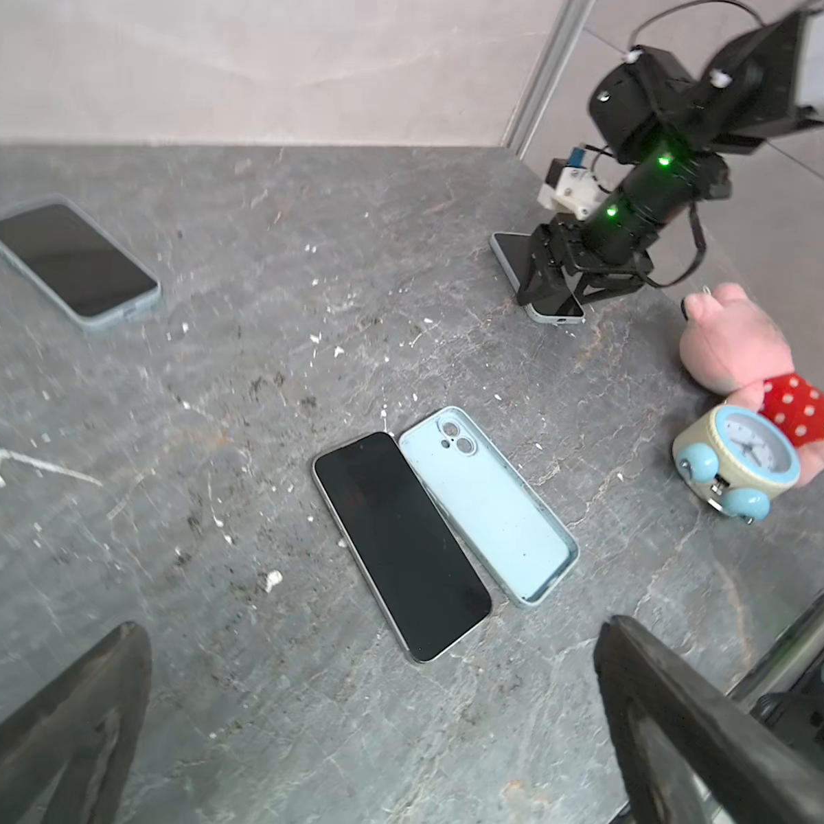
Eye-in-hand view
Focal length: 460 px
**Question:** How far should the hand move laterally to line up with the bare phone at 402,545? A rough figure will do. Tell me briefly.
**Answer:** Estimate: 2 cm right.

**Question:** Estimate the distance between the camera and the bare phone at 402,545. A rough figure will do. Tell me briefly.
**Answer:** The bare phone at 402,545 sits about 32 cm away.

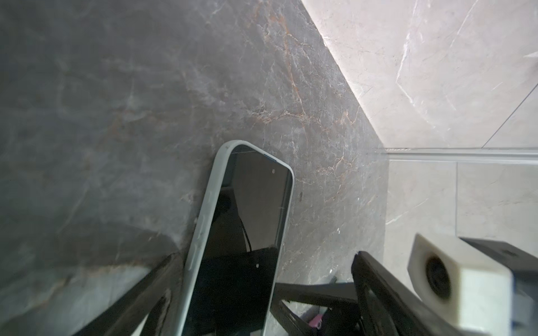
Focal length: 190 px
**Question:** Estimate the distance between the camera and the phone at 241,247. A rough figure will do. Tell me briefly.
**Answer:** The phone at 241,247 sits about 12 cm away.

